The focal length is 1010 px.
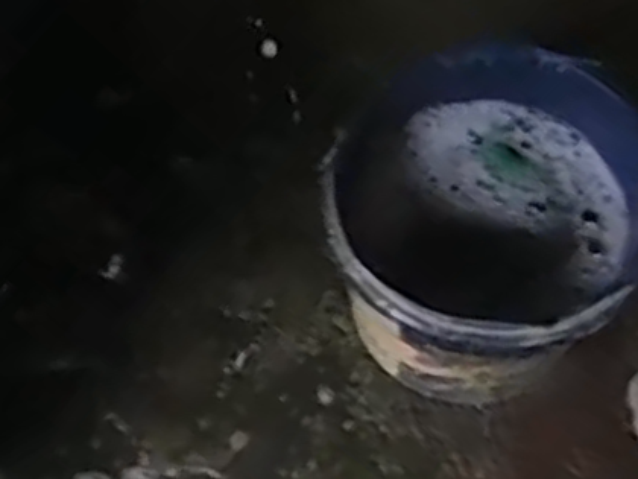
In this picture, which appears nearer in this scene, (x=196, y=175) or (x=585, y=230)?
(x=585, y=230)

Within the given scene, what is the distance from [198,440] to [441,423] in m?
0.210

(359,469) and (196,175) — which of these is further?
(196,175)

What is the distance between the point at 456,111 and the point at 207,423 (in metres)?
0.341

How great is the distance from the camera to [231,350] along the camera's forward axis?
2.956 ft

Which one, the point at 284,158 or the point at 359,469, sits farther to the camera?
the point at 284,158

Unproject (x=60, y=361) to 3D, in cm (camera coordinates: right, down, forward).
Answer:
(-23.5, 11.0, 89.8)

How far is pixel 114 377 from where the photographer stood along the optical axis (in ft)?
2.938

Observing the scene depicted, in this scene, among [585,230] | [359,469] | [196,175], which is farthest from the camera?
[196,175]

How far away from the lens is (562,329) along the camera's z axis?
0.668 meters

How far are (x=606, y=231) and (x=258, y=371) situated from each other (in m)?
0.319

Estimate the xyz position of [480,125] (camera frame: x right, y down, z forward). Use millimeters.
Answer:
(124, -89, 794)

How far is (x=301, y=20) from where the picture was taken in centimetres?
88.5

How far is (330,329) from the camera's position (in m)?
0.913

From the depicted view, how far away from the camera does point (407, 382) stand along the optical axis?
0.873 metres

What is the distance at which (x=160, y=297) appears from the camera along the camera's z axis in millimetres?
917

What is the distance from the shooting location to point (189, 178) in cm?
95.1

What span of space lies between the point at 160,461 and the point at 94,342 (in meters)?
0.124

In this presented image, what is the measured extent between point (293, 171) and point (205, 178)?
84 millimetres

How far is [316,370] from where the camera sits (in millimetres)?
893

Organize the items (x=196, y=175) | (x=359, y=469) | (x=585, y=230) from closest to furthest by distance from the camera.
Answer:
(x=585, y=230) → (x=359, y=469) → (x=196, y=175)

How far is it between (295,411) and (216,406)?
7.0 cm

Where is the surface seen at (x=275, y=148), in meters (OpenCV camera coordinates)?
(-0.042, -0.086, 0.951)
